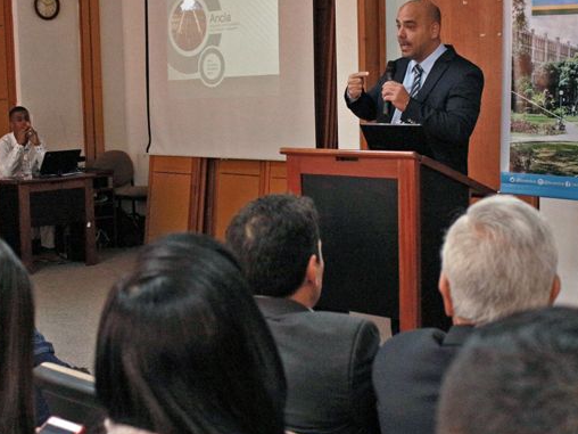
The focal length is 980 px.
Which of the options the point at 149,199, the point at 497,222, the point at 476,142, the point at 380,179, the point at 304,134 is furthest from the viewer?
the point at 149,199

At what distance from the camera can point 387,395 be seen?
204cm

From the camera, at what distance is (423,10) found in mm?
4668

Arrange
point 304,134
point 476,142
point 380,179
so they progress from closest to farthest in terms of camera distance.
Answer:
point 380,179, point 476,142, point 304,134

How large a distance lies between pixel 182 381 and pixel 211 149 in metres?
7.06

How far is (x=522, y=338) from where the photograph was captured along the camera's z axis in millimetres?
765

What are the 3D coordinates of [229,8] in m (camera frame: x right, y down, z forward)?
(-0.48, -1.66, 7.87)

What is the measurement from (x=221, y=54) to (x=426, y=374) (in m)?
6.26

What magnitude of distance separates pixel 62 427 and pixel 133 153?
25.2 ft

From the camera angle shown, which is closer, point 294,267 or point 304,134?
point 294,267

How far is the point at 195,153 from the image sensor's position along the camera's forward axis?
8463 millimetres

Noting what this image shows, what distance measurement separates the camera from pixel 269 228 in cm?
250

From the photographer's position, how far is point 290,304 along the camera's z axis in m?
2.29

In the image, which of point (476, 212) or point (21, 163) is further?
point (21, 163)

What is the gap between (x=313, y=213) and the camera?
260 cm

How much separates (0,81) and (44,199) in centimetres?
173

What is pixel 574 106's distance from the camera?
4.72 metres

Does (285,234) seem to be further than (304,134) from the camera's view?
No

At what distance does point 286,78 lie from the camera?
753 centimetres

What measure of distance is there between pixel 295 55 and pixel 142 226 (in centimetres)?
280

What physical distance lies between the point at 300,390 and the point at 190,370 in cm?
83

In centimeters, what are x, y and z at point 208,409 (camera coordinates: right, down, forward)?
(-11, 26, 131)

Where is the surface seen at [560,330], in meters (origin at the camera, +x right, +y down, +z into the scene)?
(0.21, 0.09, 0.77)
